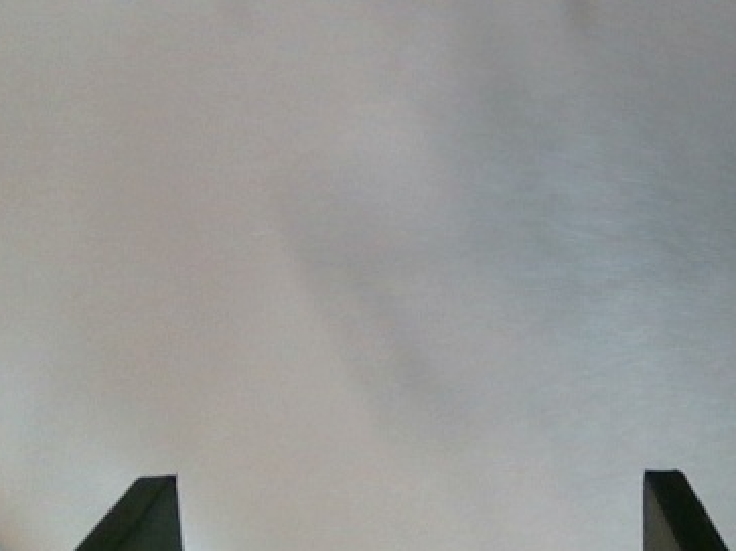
Query: Work out whether point 601,195 or point 84,503 is the more distant one.
Result: Looks like point 84,503.
Query: Tell me the distance from the viewpoint to point 27,159. Roughly is fine.
Result: It's about 10 inches away.
Query: If you measured from the camera, would point 382,436 or point 706,189 be closer?
Result: Point 706,189.
Query: For this image, determine the depth of point 199,189. Roughly is fine.
Result: The camera is 10 inches from point 199,189.
Query: Depth reading at point 528,150? Roughly is fine.
Result: Approximately 9 inches.
